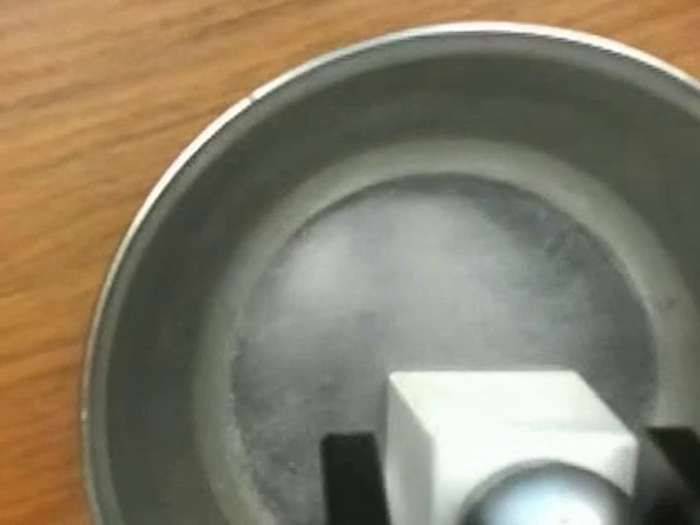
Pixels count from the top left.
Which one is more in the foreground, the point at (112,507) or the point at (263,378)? point at (112,507)
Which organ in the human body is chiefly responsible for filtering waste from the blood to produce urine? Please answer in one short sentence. The kidney filters waste from the blood to produce urine.
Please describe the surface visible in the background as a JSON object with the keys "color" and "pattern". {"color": "brown", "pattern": "wood grain"}
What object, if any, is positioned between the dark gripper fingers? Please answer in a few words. A white block
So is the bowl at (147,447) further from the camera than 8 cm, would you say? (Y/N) Y
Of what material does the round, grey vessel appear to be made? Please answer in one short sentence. The round vessel appears to be made of metal.
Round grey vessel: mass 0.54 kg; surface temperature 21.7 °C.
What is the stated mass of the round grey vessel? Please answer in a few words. 0.54 kg
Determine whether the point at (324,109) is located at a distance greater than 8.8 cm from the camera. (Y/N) Y
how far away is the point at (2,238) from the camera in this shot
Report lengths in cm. 22.7
